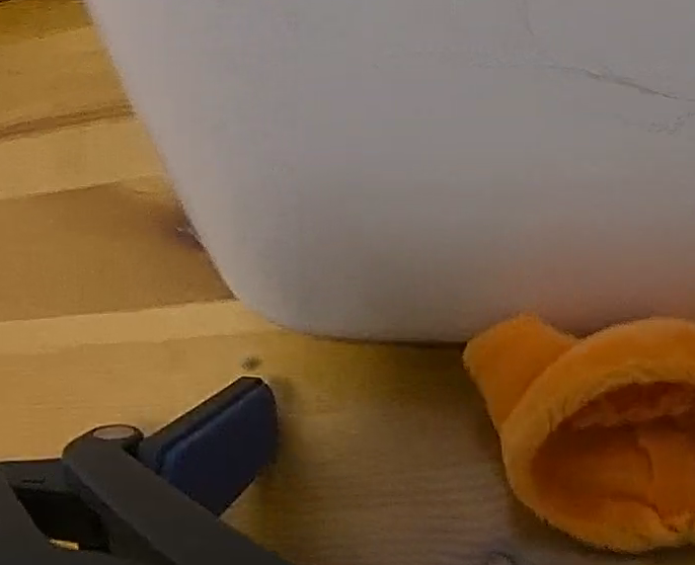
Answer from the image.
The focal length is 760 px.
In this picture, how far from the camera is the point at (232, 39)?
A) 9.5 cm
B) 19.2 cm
A
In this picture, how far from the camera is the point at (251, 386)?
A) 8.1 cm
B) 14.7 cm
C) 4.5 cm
B
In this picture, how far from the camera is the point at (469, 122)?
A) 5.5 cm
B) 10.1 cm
B
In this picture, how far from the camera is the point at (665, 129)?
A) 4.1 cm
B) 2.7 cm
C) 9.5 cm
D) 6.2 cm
C
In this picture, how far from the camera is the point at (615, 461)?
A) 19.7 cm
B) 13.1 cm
B
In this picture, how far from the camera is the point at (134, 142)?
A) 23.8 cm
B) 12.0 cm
A
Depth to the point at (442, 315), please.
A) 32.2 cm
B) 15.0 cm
B
